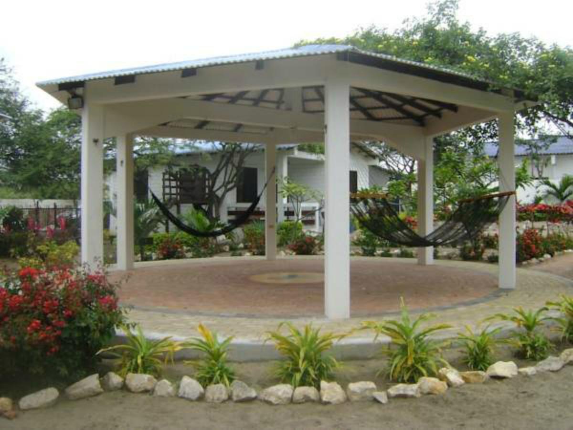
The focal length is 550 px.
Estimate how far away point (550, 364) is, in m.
4.410
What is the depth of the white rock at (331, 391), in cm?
381.2
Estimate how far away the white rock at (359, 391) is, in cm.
387.7
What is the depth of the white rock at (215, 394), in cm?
382.2
